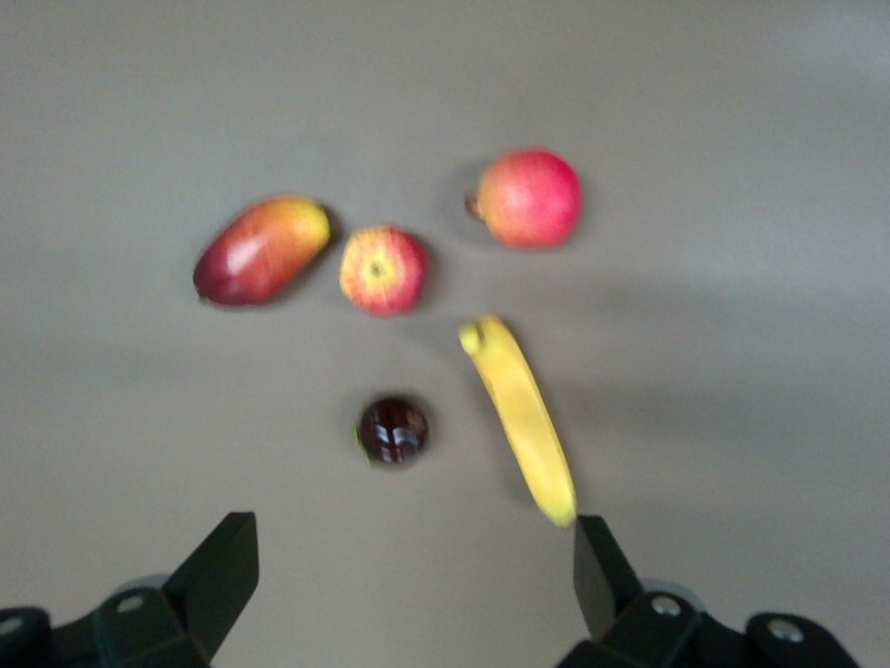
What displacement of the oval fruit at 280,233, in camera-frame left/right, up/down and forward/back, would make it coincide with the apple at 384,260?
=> Right by 3.3 in, down by 0.9 in, back by 0.6 in
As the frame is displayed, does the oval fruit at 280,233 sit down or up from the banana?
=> Up
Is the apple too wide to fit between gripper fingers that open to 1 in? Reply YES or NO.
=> YES
